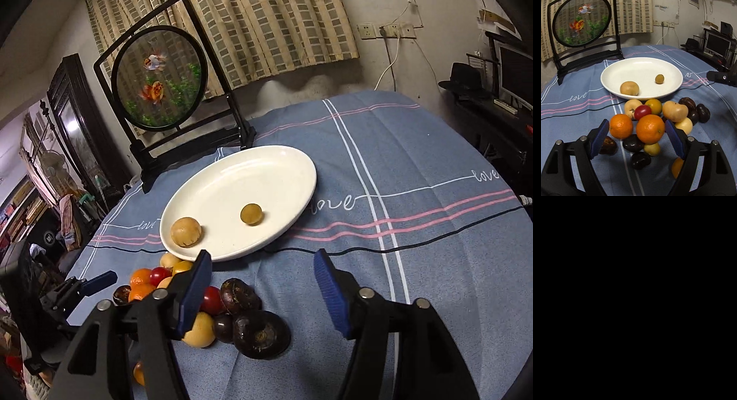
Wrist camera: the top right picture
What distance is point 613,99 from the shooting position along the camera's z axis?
0.743 ft

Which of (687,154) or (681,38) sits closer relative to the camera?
(687,154)

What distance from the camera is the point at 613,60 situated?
0.436 metres

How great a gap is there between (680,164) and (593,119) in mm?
184

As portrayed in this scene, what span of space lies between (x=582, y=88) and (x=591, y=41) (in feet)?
0.817

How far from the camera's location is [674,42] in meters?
1.107

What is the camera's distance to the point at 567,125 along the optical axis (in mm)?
161

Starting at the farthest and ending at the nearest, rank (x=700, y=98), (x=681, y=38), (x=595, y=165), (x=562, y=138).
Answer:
(x=681, y=38), (x=700, y=98), (x=562, y=138), (x=595, y=165)

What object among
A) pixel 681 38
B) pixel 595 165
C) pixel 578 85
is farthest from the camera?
pixel 681 38

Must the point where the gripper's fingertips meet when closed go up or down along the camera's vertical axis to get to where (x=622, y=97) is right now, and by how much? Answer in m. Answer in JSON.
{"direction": "up", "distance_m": 0.032}

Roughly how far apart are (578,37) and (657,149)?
50.6 cm

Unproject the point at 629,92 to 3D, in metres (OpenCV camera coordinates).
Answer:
(-0.021, -0.012, 0.207)

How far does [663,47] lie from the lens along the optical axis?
54.3 centimetres

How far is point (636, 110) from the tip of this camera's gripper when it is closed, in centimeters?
2.7

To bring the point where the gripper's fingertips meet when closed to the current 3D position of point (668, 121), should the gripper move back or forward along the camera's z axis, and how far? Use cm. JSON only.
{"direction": "back", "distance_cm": 2.4}

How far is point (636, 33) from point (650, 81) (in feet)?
3.166

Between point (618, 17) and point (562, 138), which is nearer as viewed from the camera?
point (562, 138)

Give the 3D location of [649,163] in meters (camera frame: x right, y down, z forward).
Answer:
(0.017, 0.101, 0.115)

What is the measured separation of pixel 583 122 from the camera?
0.571 ft

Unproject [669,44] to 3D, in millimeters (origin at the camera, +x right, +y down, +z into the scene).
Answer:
(446, -756, 1113)

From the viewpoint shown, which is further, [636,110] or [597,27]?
[597,27]

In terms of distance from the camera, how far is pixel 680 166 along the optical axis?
0.091 meters

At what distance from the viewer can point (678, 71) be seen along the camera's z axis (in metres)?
0.279

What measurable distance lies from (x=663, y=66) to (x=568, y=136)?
0.373 metres

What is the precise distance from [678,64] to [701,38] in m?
1.227

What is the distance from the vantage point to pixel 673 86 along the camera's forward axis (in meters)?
0.249

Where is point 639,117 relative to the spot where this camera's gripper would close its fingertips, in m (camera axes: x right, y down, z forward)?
(0.005, 0.002, 0.020)
